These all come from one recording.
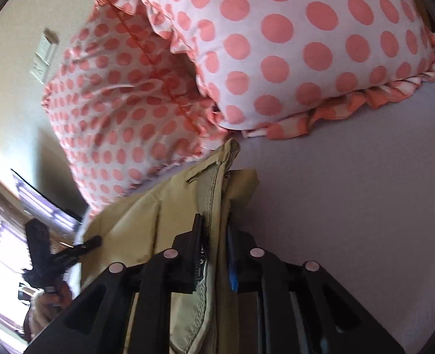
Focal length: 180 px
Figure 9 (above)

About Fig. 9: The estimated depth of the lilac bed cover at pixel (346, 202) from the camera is 11.6 centimeters.
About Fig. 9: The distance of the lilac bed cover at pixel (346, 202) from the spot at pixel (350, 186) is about 1.5 centimeters.
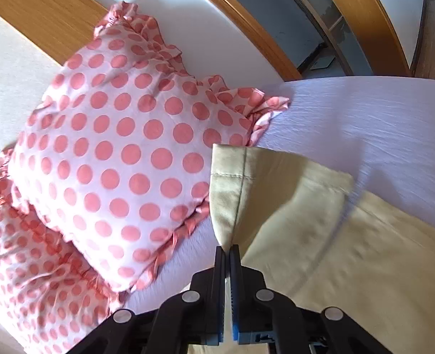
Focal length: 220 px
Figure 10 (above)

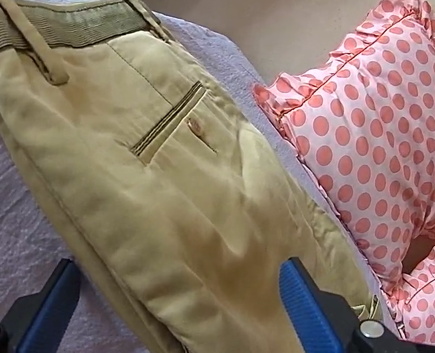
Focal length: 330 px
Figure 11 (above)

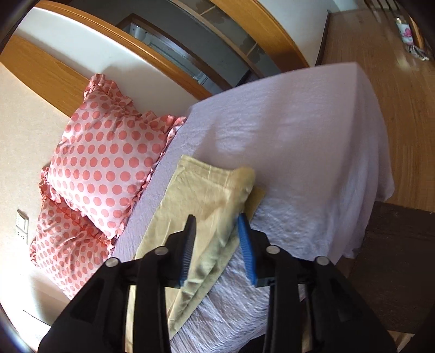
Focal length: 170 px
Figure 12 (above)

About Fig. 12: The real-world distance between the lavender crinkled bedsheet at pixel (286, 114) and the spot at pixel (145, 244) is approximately 27.1 centimeters.
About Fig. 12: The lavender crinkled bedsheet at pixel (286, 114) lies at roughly 16.2 centimeters from the camera.
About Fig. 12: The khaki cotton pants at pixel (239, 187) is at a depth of 13.6 centimeters.
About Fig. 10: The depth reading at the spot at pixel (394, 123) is 15.2 centimeters.
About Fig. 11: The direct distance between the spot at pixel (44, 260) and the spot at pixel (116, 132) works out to 6.1 centimeters.
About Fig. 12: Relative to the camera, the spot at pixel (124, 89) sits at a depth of 52.7 centimeters.
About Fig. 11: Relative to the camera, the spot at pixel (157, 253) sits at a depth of 10.3 centimeters.
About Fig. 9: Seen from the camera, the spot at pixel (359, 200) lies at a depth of 10.9 centimeters.
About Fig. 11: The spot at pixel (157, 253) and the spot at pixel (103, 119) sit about 6.5 centimeters from each other.
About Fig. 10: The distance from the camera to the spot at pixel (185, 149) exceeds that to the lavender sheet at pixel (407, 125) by 15.8 centimeters.
